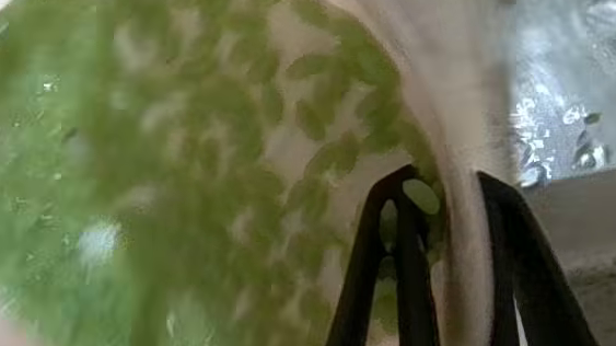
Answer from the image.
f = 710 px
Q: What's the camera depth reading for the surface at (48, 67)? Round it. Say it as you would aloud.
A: seventeen centimetres
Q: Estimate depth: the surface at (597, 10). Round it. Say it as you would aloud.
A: thirty-six centimetres
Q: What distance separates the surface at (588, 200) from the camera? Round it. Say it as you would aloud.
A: thirty-eight centimetres
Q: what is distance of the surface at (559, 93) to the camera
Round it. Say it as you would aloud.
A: thirty-seven centimetres
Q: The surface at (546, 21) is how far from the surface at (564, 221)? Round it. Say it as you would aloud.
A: eleven centimetres
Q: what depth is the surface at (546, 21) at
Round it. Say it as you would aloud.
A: thirty-seven centimetres
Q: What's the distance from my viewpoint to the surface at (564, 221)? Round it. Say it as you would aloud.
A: thirty-nine centimetres
